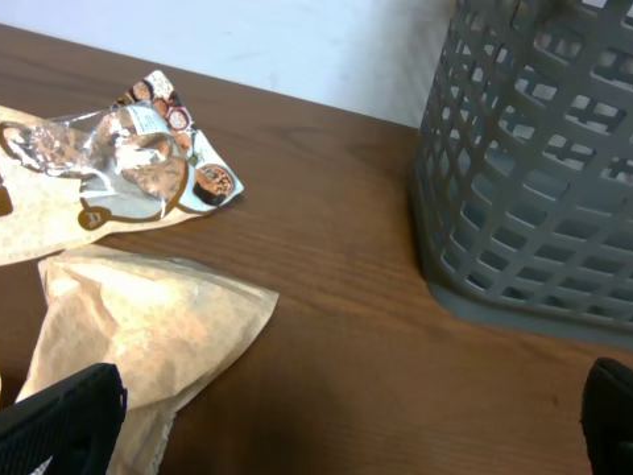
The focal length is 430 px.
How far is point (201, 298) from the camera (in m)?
0.269
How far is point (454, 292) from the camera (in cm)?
33.8
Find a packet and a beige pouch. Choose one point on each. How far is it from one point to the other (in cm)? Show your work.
Packet: pixel (23, 184), depth ≈ 32.4 cm
Beige pouch: pixel (148, 314), depth ≈ 25.4 cm
Offset in the image plane ≈ 15.3 cm
Depth offset = 32.4 - 25.4 = 7.0 cm
Distance = sqrt(offset in the image plane^2 + depth offset^2) = sqrt(15.3^2 + 7.0^2) = 16.8 cm
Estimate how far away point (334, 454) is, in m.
0.248
